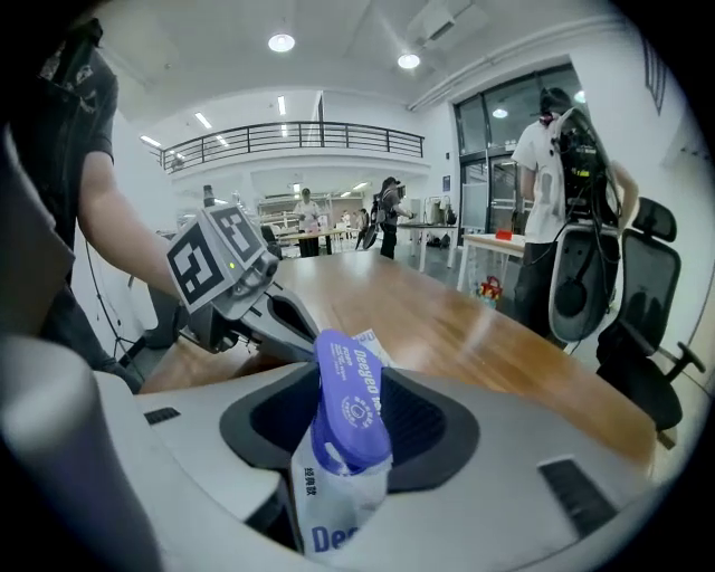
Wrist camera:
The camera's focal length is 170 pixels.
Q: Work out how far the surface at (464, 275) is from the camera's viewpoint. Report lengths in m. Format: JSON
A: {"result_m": 1.28}
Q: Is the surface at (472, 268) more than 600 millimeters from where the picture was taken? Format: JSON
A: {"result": true}
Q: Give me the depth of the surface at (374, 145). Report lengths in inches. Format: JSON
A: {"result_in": 147}
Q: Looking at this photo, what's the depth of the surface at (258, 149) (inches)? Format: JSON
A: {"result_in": 117}
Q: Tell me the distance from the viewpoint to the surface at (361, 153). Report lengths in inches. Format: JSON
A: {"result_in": 141}
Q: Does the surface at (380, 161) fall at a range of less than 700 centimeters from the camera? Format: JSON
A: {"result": true}
